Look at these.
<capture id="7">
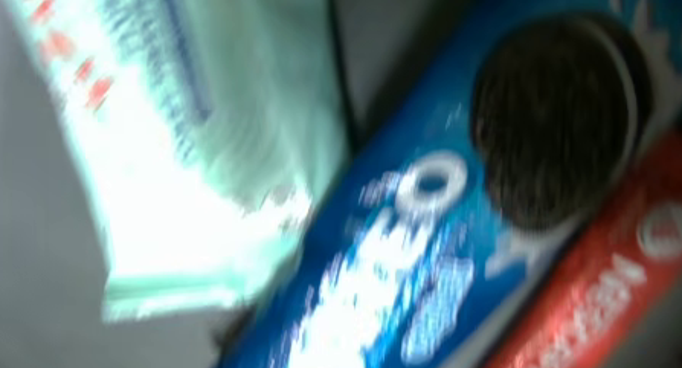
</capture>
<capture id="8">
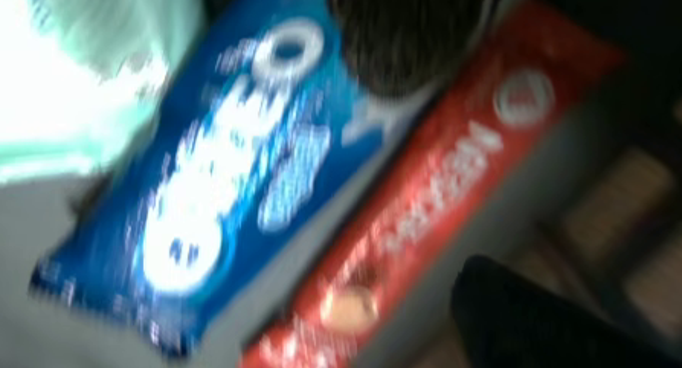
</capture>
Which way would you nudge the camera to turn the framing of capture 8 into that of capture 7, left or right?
Left

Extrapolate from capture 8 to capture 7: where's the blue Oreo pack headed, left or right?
Right

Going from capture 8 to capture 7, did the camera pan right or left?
Left

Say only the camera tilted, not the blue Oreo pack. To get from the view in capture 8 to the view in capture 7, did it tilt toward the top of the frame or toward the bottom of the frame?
Toward the top of the frame

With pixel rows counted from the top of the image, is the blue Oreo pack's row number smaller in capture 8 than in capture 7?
Yes

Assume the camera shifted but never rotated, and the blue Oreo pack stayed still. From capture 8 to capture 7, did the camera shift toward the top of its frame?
Yes

